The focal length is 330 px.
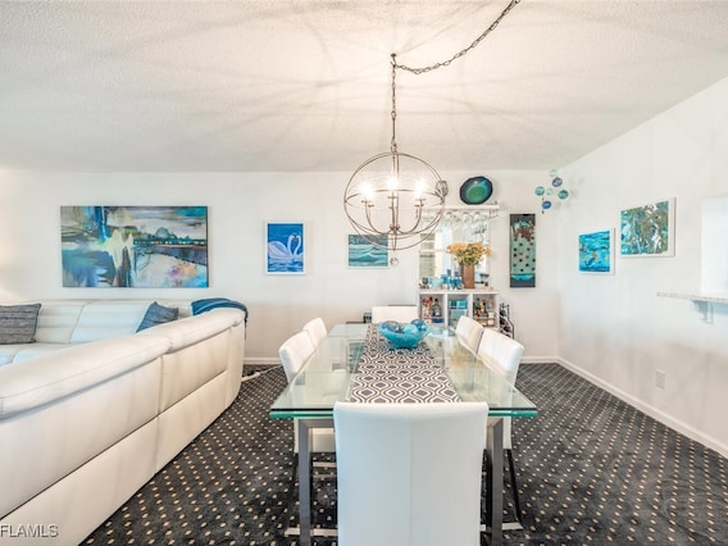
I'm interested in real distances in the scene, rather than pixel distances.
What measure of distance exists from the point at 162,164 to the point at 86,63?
83.3 inches

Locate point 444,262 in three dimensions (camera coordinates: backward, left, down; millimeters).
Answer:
(-4281, -1055, -142)

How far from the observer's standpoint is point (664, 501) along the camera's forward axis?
168cm

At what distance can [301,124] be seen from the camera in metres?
2.90

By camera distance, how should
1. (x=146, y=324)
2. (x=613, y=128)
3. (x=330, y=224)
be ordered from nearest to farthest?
(x=613, y=128), (x=146, y=324), (x=330, y=224)

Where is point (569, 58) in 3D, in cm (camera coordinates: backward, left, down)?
(-190, -121, -126)

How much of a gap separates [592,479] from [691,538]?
0.46 metres

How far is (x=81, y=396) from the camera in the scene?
1496mm

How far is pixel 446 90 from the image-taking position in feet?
7.51

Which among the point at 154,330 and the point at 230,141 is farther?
the point at 230,141

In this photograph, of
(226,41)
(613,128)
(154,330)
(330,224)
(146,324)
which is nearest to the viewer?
(226,41)

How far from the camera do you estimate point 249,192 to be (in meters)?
4.39

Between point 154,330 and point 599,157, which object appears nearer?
point 154,330

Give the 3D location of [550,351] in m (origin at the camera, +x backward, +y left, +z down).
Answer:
(-4.18, -2.42, 1.02)

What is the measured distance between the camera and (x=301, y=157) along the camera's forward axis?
12.2 ft

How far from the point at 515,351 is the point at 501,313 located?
104 inches

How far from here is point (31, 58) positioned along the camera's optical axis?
2.06 meters

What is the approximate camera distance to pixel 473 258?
3681 mm

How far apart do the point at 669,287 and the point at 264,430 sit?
335cm

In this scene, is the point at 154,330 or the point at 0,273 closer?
the point at 154,330

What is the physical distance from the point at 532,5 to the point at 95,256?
524 cm

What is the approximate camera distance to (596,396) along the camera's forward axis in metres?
3.07

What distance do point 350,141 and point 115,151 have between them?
253 cm
